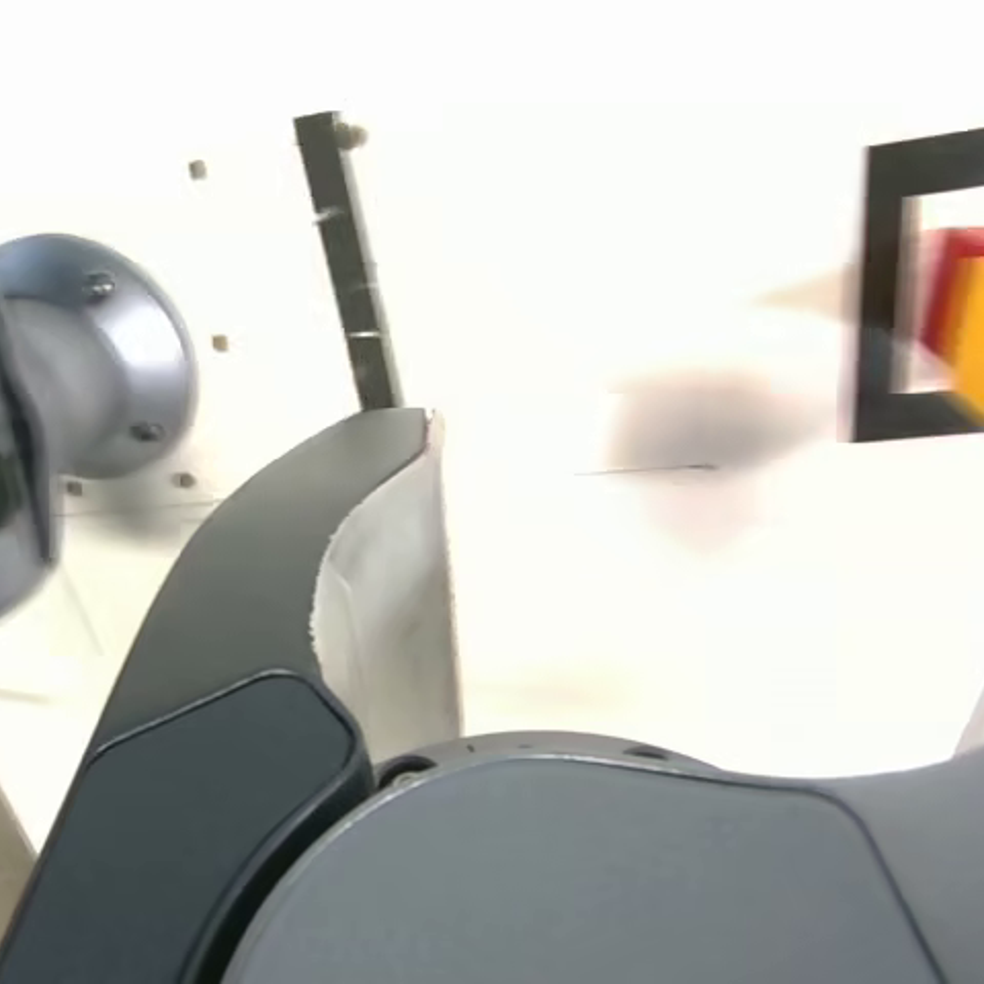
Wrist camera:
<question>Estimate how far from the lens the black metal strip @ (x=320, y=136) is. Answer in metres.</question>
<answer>0.288</answer>
